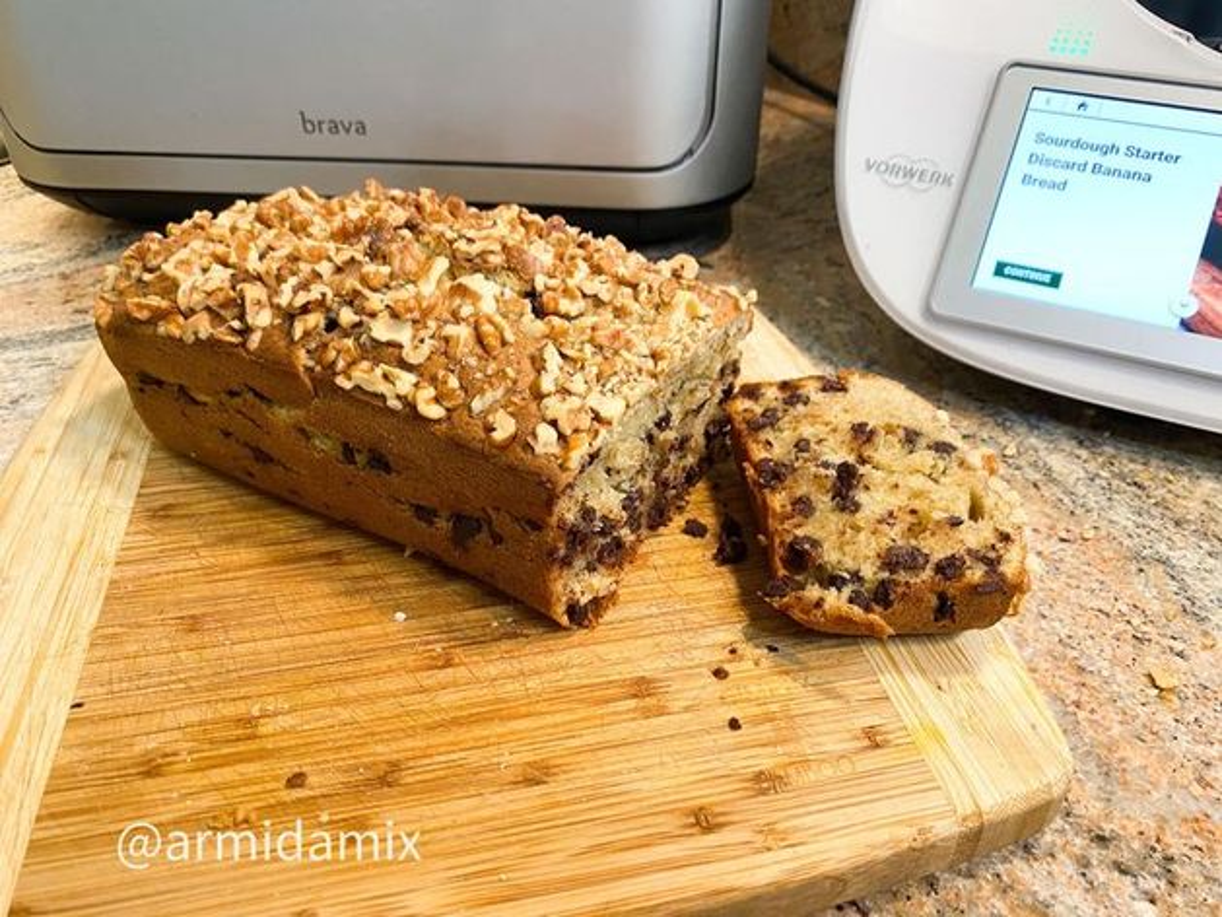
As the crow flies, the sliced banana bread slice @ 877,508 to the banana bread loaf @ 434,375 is 133 mm.
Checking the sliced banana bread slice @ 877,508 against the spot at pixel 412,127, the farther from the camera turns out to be the spot at pixel 412,127.
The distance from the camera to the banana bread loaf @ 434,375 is 377 mm.
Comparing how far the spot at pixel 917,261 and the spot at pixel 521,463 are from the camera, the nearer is the spot at pixel 521,463.
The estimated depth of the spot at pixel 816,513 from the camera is 391 mm.
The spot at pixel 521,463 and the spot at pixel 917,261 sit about 174 mm from each other.
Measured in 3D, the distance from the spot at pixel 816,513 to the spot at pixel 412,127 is 213 mm.
